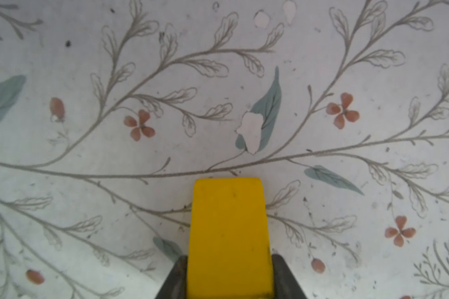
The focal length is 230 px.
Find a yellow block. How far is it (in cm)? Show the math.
Position in the image: (229, 259)
Endpoints: (189, 240), (269, 240)
Apparent size = 269 − 189 = 80 px
Physical size ≈ 2.9 cm
Depth = focal length × physical size ÷ apparent size = 230 × 2.9 ÷ 80 = 8.3 cm
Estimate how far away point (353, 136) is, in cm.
10.3
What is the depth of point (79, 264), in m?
0.104
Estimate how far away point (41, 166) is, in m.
0.097
